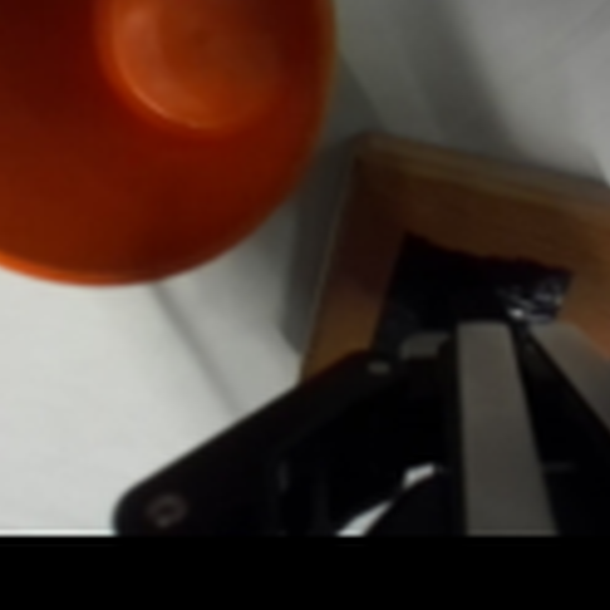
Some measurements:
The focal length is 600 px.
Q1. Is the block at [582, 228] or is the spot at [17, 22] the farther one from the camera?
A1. The block at [582, 228].

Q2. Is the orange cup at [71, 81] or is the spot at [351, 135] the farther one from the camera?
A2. The spot at [351, 135].

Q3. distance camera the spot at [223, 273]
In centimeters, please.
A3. 21.1 centimeters.

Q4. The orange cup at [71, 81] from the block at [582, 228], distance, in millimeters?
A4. 142 millimeters.

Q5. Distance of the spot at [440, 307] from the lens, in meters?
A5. 0.170 meters.

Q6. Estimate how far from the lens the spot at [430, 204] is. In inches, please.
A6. 6.2 inches.

